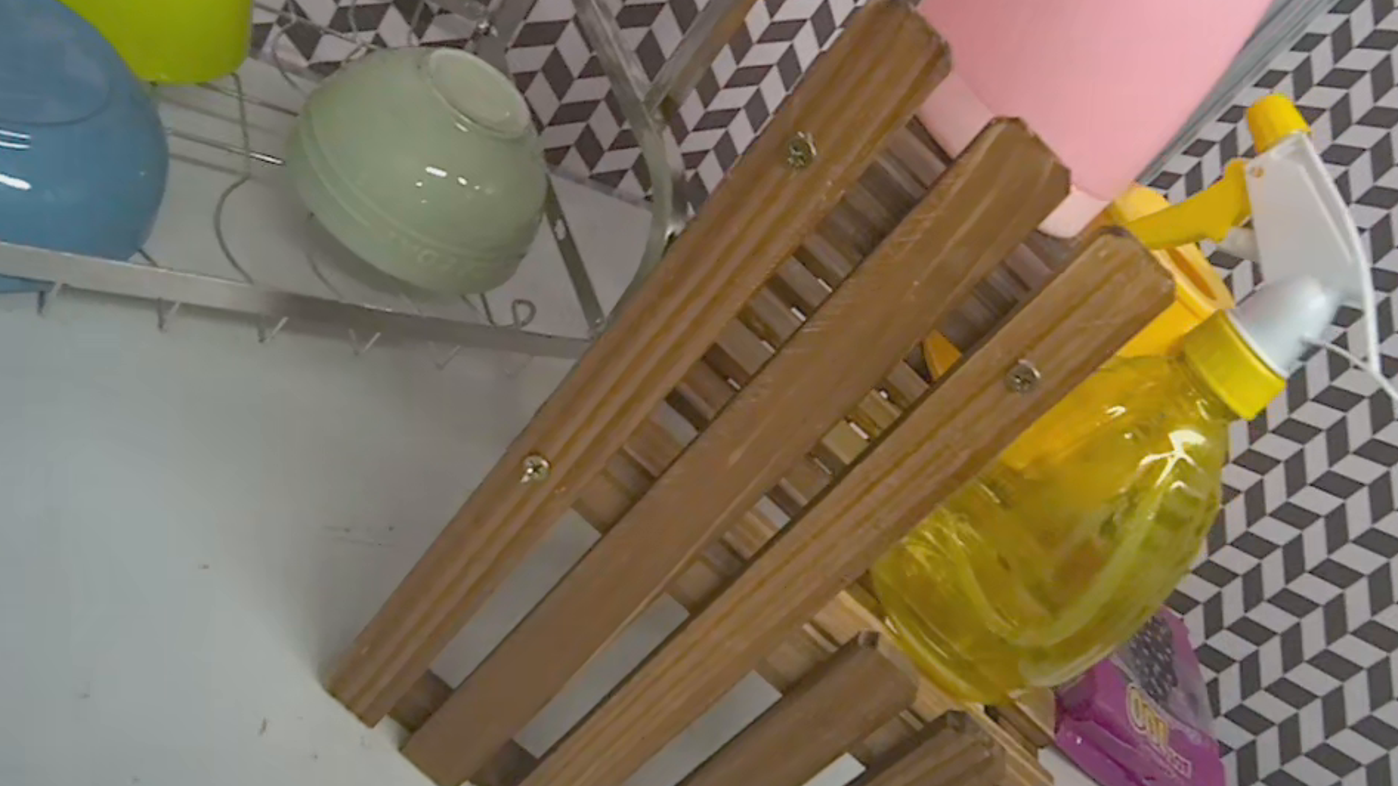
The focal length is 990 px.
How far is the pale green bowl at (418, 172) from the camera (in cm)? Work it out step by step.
Real span ≈ 10.0 cm
Edge pixels: (361, 263), (489, 64)
Span in pixels = √((489 − 361)² + (263 − 64)²) = 237 px
Depth = focal length × real span ÷ span in pixels = 990 × 10.0 ÷ 237 = 41.8 cm
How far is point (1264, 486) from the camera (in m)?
0.812
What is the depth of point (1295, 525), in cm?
79.2
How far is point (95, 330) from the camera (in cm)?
37.9
